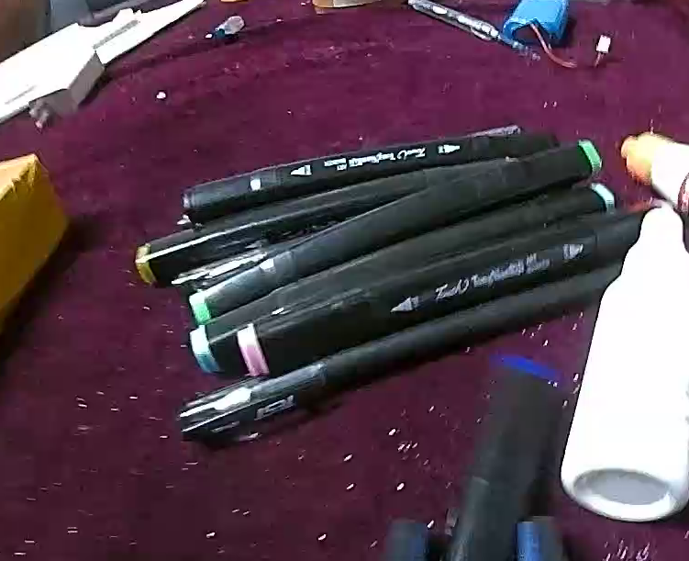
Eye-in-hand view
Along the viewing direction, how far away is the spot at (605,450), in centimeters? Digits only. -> 10.8
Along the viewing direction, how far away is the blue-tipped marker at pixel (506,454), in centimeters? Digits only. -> 12.3
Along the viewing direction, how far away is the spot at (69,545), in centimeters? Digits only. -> 14.2
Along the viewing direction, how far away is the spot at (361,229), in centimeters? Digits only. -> 18.3
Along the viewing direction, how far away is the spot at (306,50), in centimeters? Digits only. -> 37.3
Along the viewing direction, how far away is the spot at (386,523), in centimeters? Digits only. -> 12.9
